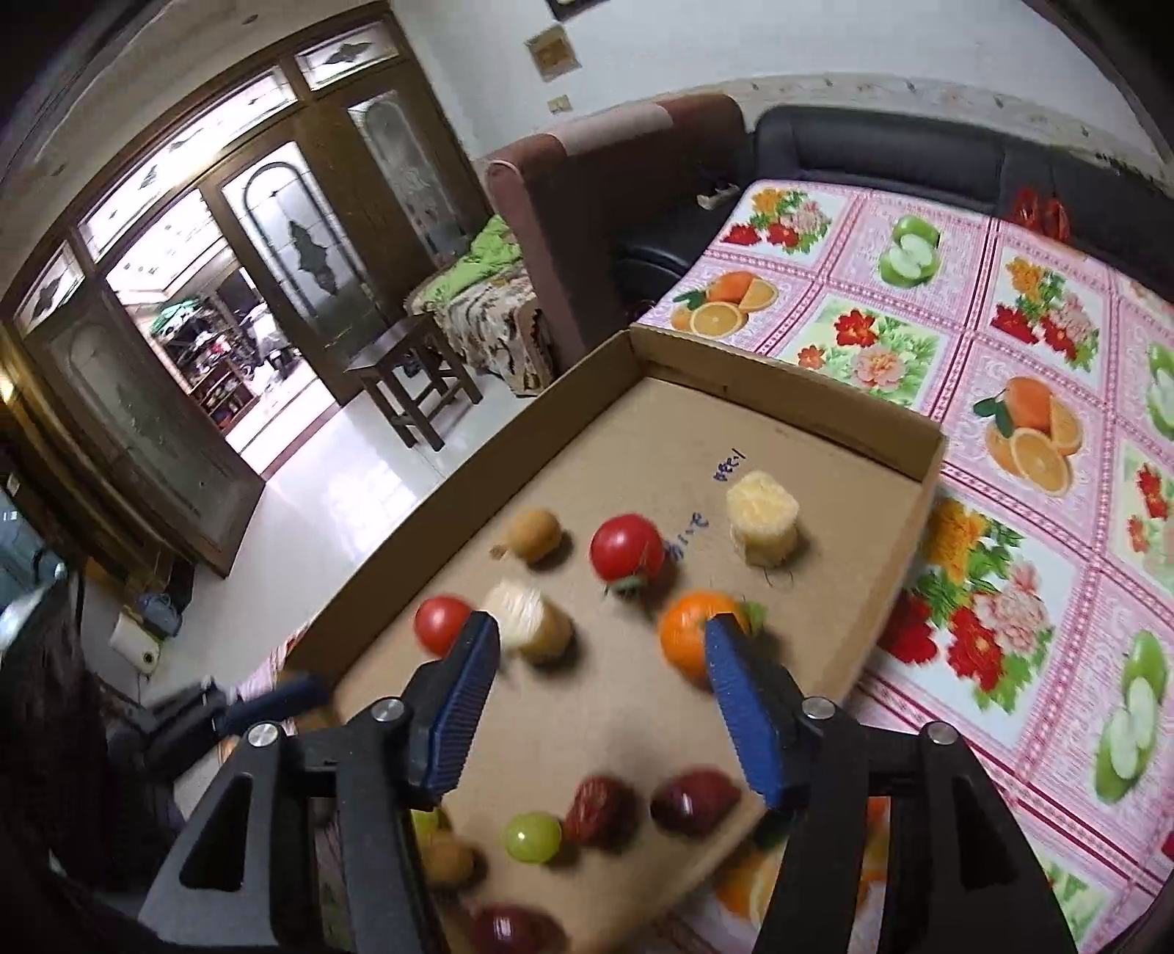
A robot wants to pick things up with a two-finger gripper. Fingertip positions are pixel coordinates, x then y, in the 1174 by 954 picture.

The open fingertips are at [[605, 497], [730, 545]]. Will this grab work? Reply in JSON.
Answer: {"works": false, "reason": "slips"}

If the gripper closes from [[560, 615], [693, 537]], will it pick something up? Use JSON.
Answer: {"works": false, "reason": "blocked"}

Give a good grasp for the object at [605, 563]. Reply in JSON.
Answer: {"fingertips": [[580, 591], [686, 538]]}

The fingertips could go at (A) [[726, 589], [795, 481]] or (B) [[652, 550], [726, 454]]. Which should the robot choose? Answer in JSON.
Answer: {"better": "A", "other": "misses"}

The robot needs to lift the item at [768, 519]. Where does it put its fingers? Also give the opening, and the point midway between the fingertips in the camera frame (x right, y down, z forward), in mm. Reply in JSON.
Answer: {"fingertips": [[705, 533], [820, 529]], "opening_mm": 53, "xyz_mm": [74, 12, 193]}

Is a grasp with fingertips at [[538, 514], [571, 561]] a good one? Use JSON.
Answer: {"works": true}

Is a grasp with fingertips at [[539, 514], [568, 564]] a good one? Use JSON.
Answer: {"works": true}

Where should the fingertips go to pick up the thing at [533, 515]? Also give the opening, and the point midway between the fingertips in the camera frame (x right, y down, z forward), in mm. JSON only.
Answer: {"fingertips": [[506, 561], [577, 525]], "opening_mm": 41, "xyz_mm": [-29, 20, 230]}

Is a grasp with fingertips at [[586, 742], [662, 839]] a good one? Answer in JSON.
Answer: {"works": false, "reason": "slips"}

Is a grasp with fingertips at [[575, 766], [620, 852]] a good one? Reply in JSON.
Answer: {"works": true}

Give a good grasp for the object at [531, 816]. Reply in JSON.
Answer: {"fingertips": [[547, 780], [599, 867]]}

